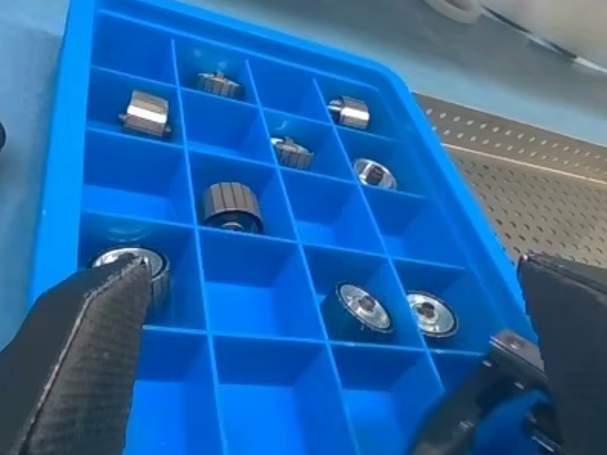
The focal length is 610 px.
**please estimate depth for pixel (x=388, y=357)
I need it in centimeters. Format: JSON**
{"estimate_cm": 26.1}

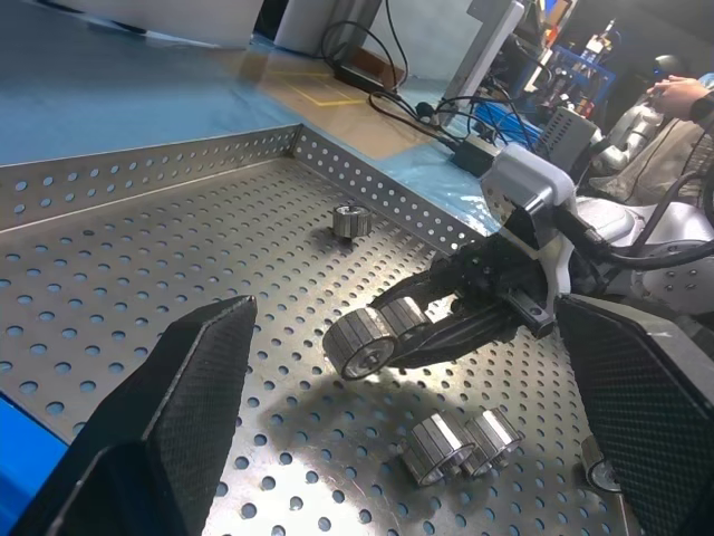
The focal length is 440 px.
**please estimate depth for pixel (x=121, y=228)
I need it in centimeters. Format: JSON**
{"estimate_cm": 27.2}

